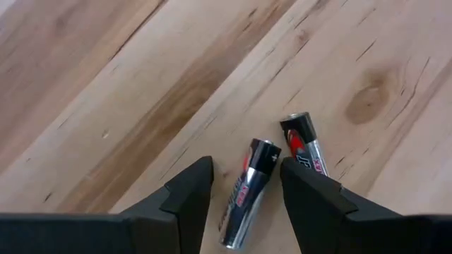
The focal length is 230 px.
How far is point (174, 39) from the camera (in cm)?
10.8
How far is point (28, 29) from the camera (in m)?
0.10
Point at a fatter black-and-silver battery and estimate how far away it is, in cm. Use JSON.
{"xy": [259, 163], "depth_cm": 9.9}
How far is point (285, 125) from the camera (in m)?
0.11
